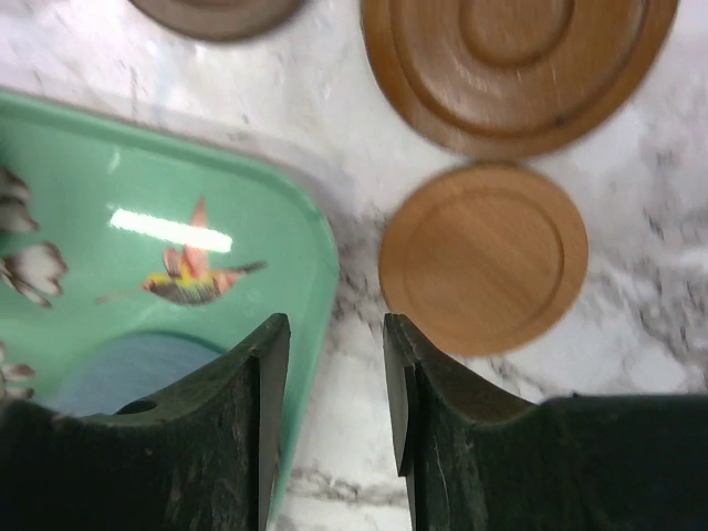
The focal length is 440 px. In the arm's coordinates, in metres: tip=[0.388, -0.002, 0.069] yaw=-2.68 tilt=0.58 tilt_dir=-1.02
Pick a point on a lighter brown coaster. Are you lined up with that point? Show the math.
Lighter brown coaster: at (482, 259)
Going straight down, the gripper lands at: (345, 272)
Gap right in the picture ≈ 0.060 m
Gap up in the picture ≈ 0.008 m
Picture right, in the arm's axes = (cos(yaw), sin(yaw)) = (cos(-2.68), sin(-2.68)) = (-0.895, -0.445)
Picture up, in the arm's axes = (-sin(yaw), cos(yaw)) = (0.445, -0.895)
Move = gap right × picture right + gap up × picture up = 0.060 × (-0.895, -0.445) + 0.008 × (0.445, -0.895) = (-0.050, -0.034) m
Goal = tip + move = (0.388, -0.002) + (-0.050, -0.034) = (0.338, -0.036) m
Length of the move = √((-0.050)² + (-0.034)²) = 0.060 m
Lined up (within 0.02 m)? 0.060 ≥ 0.02, so no
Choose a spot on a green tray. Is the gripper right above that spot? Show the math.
Green tray: at (104, 194)
Going straight down, the gripper lands at: (345, 272)
Gap right in the picture ≈ -0.106 m
Gap up in the picture ≈ 0.036 m
Picture right, in the arm's axes = (cos(yaw), sin(yaw)) = (cos(-2.68), sin(-2.68)) = (-0.895, -0.445)
Picture up, in the arm's axes = (-sin(yaw), cos(yaw)) = (0.445, -0.895)
Move = gap right × picture right + gap up × picture up = -0.106 × (-0.895, -0.445) + 0.036 × (0.445, -0.895) = (0.111, 0.015) m
Goal = tip + move = (0.388, -0.002) + (0.111, 0.015) = (0.499, 0.013) m
Length of the move = √(0.111² + 0.015²) = 0.112 m
Lined up (within 0.02 m)? 0.112 ≥ 0.02, so no
